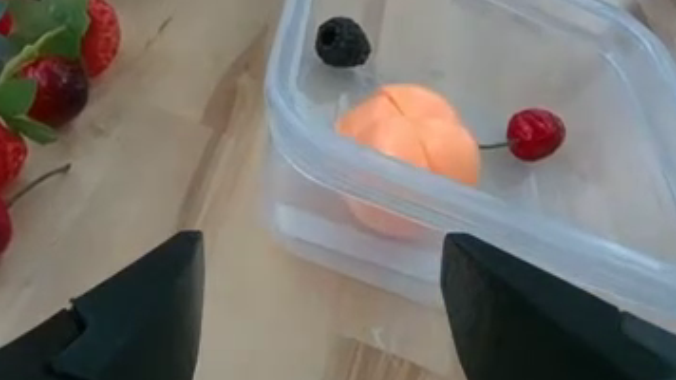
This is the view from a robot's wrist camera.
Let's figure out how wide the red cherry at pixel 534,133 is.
2.6 cm
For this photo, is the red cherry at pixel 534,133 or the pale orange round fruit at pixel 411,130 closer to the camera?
the pale orange round fruit
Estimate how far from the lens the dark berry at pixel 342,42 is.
28.1 cm
